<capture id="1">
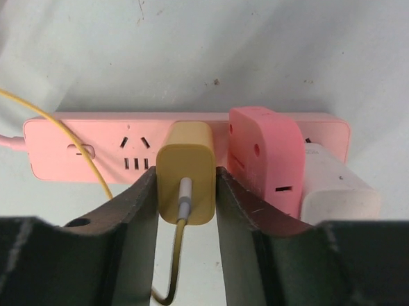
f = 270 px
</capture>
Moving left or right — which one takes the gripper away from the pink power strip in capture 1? right
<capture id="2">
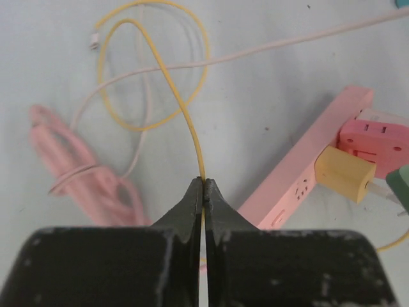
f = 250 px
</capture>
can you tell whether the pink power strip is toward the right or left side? right
